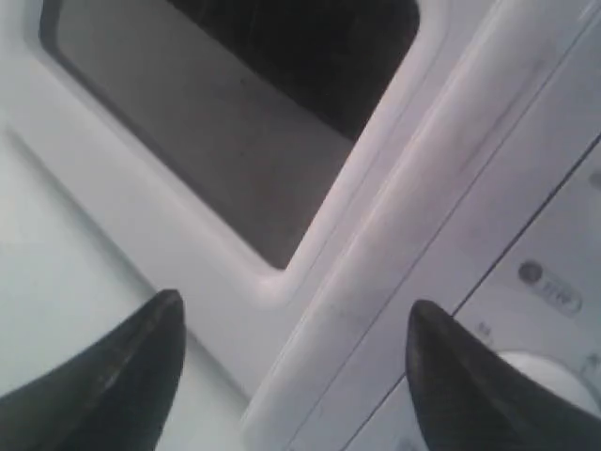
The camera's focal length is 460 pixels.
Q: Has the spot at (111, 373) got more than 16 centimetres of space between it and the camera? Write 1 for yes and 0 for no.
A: 0
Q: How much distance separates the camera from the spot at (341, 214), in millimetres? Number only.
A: 170
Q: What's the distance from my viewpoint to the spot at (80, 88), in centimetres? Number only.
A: 29.9
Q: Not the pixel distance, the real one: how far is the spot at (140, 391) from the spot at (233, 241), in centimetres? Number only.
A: 14.1
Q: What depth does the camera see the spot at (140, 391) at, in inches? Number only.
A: 3.4
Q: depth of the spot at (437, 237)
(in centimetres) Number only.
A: 14.6
